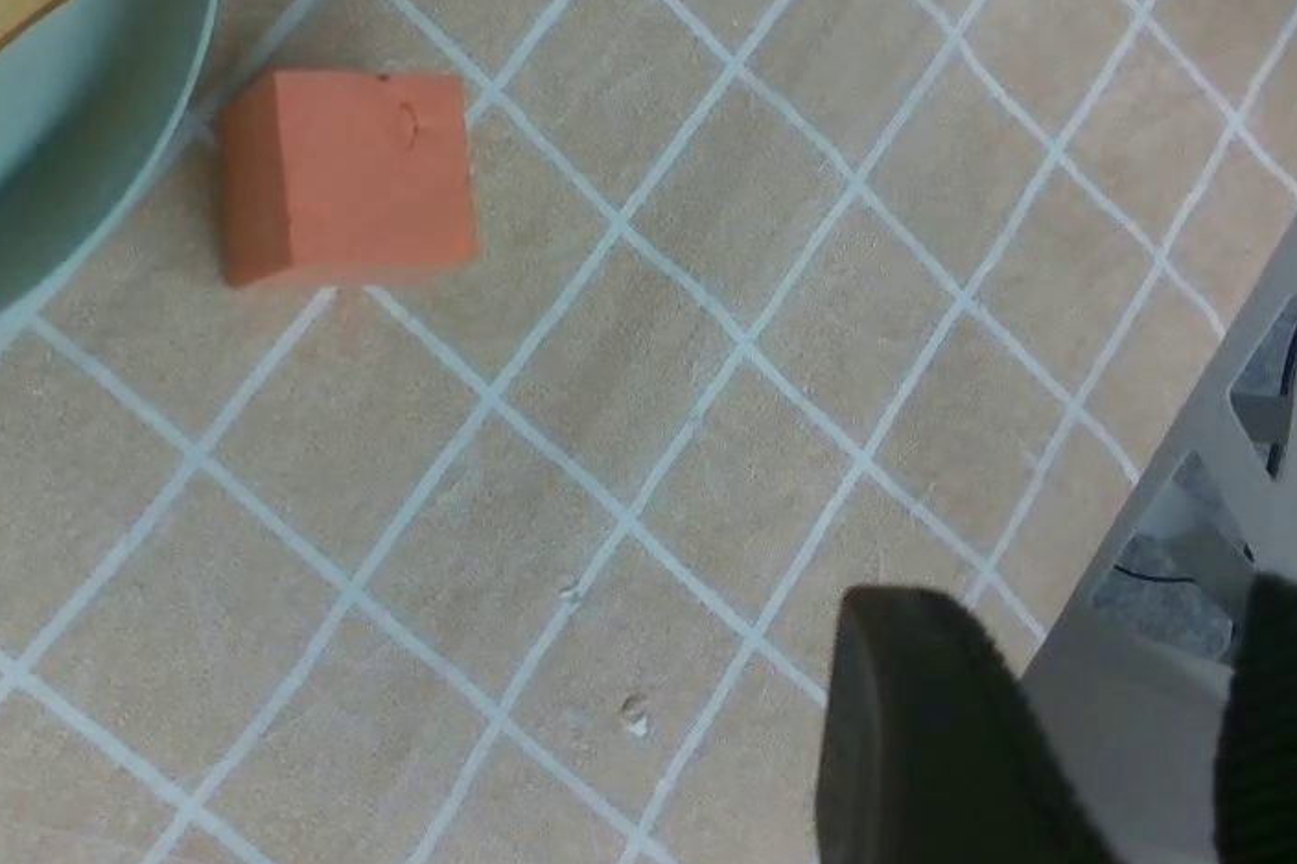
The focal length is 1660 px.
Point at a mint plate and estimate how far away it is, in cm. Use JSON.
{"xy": [155, 76], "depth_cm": 29.5}
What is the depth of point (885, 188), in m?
0.380
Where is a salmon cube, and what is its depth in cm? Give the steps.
Position in the image: (349, 174)
Opposite edges: (222, 179), (471, 172)
Size in the image = √((471 − 222)² + (179 − 172)²) = 249 px
True size ≈ 4.5 cm
Depth = focal length × true size / size in the image = 1660 × 4.5 / 249 = 30.0 cm
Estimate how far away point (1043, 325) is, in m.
0.395
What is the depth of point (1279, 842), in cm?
11.1
